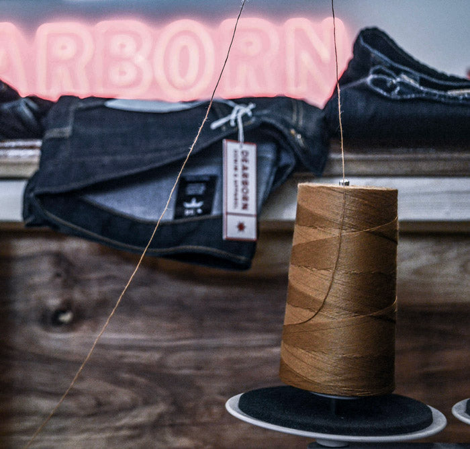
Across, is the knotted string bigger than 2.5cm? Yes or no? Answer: yes
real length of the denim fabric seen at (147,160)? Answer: approx. 37.0cm
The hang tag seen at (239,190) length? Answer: approx. 11.7cm
